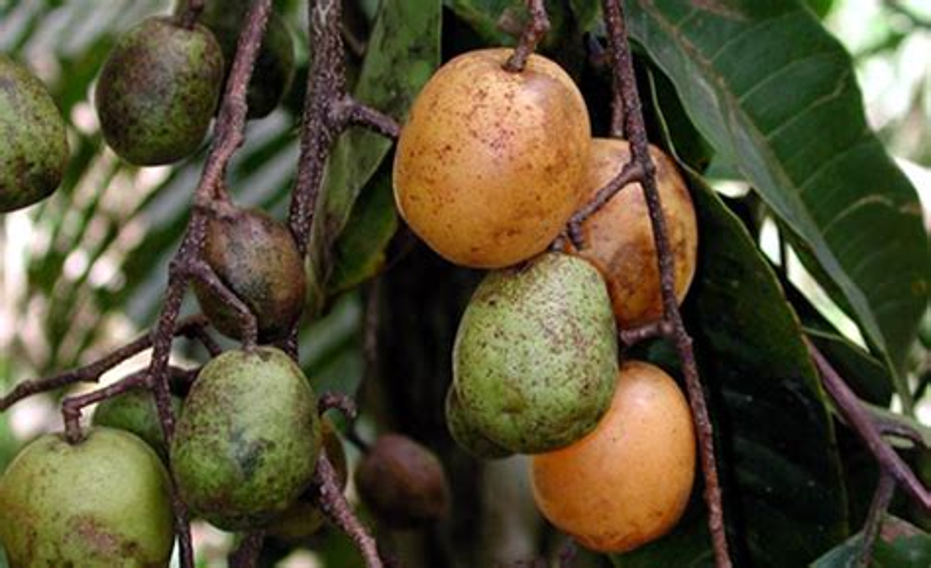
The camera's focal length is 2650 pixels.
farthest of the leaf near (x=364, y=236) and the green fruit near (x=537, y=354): the leaf
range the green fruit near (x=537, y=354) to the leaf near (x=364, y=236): 10.5 centimetres
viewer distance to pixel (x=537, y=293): 48.1 centimetres
